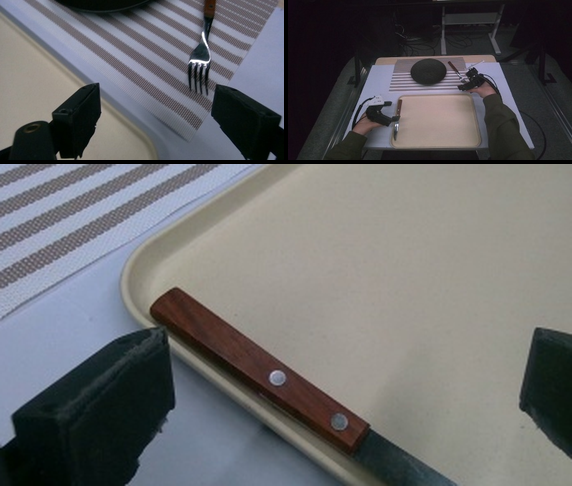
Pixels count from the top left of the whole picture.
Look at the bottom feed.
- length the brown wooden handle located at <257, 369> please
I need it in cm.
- 9.8 cm
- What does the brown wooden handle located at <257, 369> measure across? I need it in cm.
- 1.3 cm
